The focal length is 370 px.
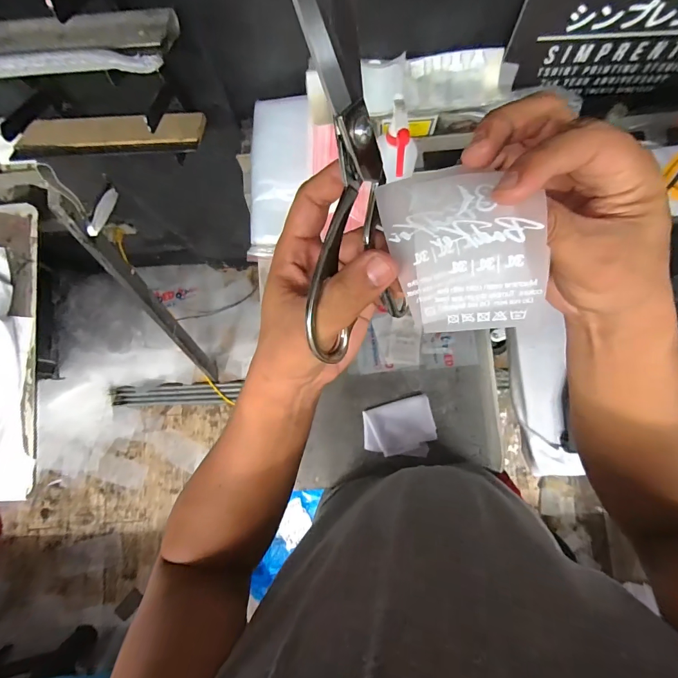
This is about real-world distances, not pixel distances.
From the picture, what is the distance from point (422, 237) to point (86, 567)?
1.815m

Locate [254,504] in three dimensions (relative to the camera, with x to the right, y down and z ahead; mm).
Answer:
(-74, 144, 320)

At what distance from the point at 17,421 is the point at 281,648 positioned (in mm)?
722

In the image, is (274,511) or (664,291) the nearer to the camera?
(664,291)

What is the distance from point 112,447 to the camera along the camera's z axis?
1462 mm

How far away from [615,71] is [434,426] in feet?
2.272

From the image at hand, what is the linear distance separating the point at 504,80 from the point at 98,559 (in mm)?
1929

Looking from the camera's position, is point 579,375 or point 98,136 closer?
point 579,375

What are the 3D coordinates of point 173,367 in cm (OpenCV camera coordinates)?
(-69.3, 12.0, 153.8)

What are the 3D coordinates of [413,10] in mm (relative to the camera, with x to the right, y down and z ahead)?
(114, -500, 559)

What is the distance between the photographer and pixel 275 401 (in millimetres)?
256

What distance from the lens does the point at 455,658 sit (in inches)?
7.96

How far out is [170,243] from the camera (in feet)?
4.512

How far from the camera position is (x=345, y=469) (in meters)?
0.644

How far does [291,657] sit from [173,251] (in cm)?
144.1

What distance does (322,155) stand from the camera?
657 mm

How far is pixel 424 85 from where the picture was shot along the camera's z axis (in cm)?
63.8

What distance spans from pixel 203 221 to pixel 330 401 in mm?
1065

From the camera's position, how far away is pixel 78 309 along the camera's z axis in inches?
58.17

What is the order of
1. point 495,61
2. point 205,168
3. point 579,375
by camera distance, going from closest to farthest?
1. point 579,375
2. point 495,61
3. point 205,168

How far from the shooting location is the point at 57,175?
2.063ft

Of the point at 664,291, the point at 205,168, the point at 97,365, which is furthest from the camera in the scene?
the point at 97,365

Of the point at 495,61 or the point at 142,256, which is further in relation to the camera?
the point at 142,256
